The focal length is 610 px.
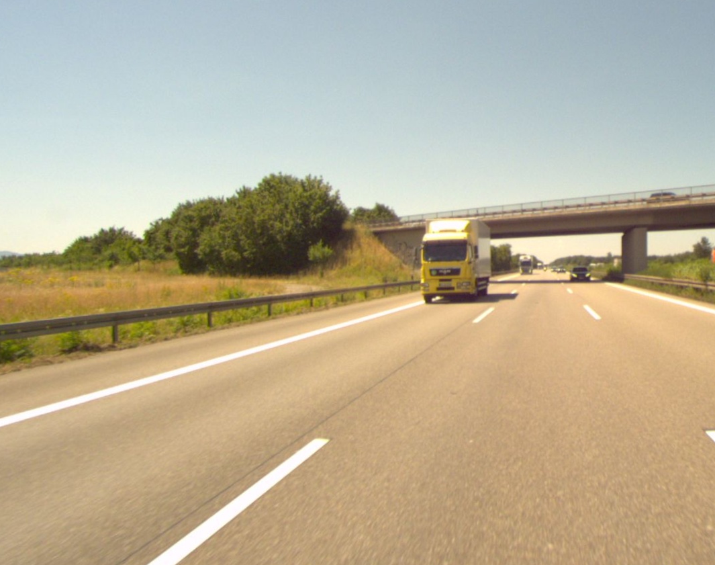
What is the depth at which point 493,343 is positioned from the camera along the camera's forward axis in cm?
1292

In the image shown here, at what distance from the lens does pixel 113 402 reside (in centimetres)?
986

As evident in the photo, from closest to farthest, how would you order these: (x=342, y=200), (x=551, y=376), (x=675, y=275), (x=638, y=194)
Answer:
(x=551, y=376) → (x=675, y=275) → (x=638, y=194) → (x=342, y=200)

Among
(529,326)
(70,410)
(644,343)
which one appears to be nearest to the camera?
(70,410)

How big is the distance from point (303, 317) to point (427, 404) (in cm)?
1652

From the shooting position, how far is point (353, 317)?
22.6 m

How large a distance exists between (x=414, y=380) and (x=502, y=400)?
2.07 metres

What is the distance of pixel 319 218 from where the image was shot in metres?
71.6

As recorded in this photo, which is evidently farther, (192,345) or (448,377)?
(192,345)

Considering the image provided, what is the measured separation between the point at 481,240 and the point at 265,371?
65.6 ft

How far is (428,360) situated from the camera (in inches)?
440

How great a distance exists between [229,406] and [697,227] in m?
48.9

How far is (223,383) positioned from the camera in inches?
410

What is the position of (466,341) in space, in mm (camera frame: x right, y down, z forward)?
(2444, 1313, 13508)

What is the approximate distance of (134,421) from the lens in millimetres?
8226

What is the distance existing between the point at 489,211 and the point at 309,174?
2713 centimetres

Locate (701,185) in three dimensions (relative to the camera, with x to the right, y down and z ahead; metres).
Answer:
(24.65, -7.07, 39.54)

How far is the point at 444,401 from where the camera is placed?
766cm

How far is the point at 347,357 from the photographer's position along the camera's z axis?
12350 millimetres

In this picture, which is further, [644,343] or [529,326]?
[529,326]

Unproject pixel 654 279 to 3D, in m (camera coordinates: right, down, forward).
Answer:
(17.80, -0.14, 33.92)

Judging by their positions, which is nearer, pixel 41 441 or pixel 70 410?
pixel 41 441

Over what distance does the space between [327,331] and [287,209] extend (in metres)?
58.4
